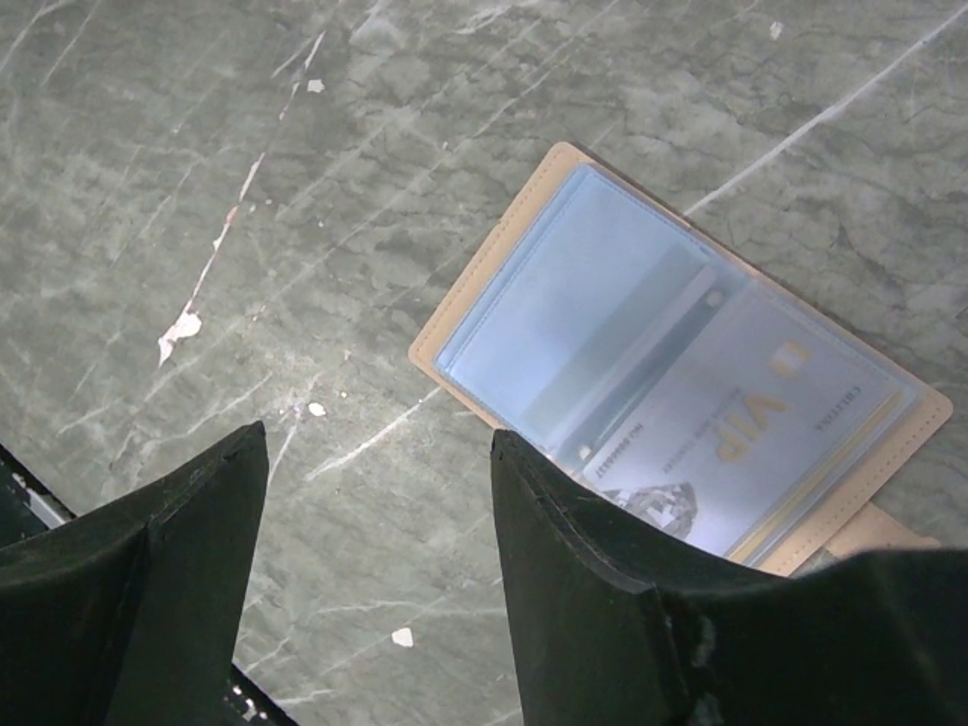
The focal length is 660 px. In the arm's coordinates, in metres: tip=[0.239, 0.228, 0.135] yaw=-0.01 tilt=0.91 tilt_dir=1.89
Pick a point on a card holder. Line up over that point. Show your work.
Card holder: pixel (583, 318)
Going straight down, the gripper lands at: (501, 401)
Offset right in the image ≈ 0.031 m
Offset up in the image ≈ 0.031 m
Image right, in the arm's axes = (cos(yaw), sin(yaw)) = (cos(-0.01), sin(-0.01)) = (1.000, -0.010)
Image up, in the arm's axes = (-sin(yaw), cos(yaw)) = (0.010, 1.000)
Move = offset right * image right + offset up * image up = 0.031 * (1.000, -0.010) + 0.031 * (0.010, 1.000) = (0.031, 0.031) m
New position = tip + move = (0.239, 0.228) + (0.031, 0.031) = (0.270, 0.259) m
Distance to move = sqrt(0.031^2 + 0.031^2) = 0.044 m
Lined up before the move (within 0.02 m)? 0.044 >= 0.02, so no
